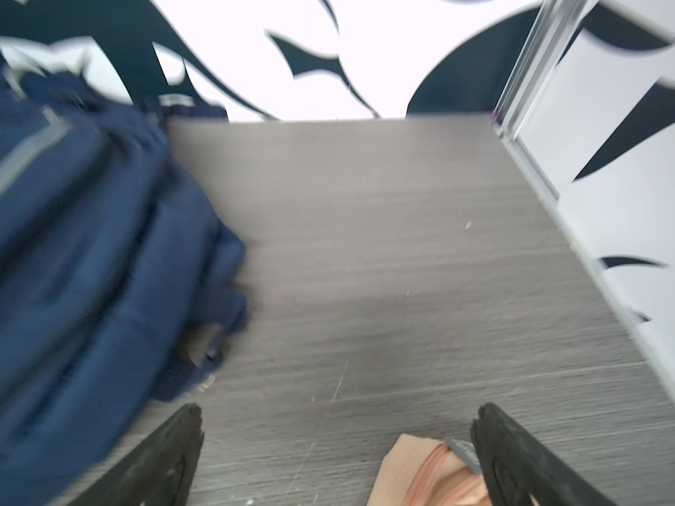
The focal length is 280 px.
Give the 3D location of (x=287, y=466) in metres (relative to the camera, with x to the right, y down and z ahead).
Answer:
(-0.030, 0.121, 0.172)

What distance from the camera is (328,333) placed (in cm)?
22.0

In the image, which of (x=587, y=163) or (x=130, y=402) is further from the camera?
(x=587, y=163)

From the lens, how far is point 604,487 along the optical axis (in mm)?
169

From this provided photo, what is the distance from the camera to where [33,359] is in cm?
13.9

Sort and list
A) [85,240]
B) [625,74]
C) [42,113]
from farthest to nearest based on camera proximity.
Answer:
[625,74] → [42,113] → [85,240]

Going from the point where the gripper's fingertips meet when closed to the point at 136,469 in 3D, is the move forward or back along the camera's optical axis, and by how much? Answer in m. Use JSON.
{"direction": "back", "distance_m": 0.028}

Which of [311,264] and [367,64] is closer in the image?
[311,264]

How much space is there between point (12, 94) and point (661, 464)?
660 millimetres

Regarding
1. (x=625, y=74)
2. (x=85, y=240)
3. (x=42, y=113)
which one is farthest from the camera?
(x=625, y=74)

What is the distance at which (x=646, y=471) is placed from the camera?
0.569 ft

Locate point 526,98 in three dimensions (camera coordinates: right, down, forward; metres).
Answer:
(0.271, -0.208, 0.403)

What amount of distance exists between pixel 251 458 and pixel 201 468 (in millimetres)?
30

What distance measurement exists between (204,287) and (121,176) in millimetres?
97

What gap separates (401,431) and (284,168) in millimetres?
269

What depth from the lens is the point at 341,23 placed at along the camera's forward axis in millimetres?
339

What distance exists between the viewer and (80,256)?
0.174m

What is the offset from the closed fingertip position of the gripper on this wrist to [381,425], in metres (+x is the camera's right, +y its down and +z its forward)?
(0.028, 0.055, 0.091)

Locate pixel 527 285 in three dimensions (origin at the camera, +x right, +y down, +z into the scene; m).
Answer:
(0.170, 0.028, 0.249)

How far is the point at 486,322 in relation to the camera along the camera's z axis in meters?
0.229

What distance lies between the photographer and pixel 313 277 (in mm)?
249

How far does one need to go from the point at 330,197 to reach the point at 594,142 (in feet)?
1.041

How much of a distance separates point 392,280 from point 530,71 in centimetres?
36.4

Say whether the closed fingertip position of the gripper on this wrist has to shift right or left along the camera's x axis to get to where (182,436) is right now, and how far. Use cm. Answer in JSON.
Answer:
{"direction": "left", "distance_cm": 4.5}

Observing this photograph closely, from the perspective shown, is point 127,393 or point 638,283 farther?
point 638,283

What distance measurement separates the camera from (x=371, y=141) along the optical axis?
364mm

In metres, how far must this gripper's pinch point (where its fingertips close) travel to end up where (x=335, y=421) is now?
0.106
